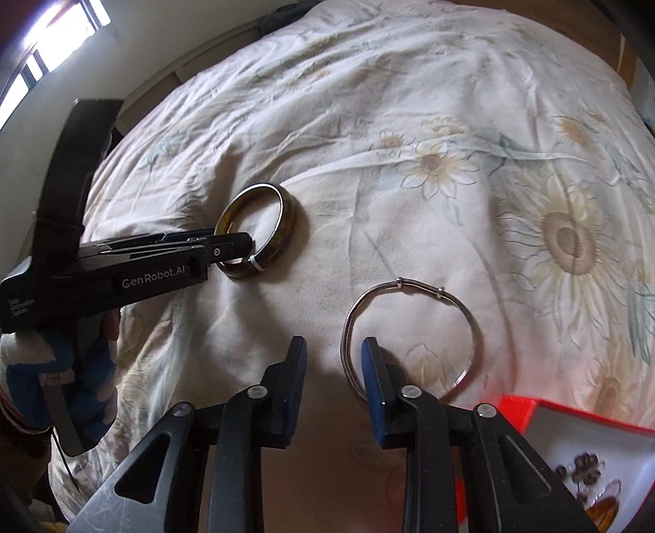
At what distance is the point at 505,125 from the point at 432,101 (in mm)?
80

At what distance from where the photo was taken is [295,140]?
19.0 centimetres

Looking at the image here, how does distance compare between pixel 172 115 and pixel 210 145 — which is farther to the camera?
pixel 172 115

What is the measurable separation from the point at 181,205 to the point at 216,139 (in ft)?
0.36

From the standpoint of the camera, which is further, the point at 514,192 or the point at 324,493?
the point at 514,192

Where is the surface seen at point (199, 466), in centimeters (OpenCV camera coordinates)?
(-4.2, 5.8, 5.4)

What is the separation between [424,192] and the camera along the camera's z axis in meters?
0.15

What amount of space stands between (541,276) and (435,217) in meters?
0.08

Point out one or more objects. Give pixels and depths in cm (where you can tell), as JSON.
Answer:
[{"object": "dark bangle", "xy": [286, 222]}, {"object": "thin silver bangle", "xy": [417, 283]}, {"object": "rumpled bedspread", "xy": [409, 122], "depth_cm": 18.7}, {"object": "red box", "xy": [520, 410], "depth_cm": 7.1}]

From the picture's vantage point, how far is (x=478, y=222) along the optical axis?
0.412 feet

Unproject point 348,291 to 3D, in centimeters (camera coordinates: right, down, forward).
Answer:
(0.8, 0.7, 14.0)

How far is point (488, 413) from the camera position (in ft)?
0.21

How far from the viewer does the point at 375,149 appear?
0.18 metres

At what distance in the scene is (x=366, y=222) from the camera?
15.3 cm

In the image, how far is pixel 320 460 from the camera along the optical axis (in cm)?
10.8

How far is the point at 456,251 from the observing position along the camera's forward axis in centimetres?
12.6

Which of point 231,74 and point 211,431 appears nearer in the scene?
point 211,431

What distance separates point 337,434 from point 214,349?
93 millimetres
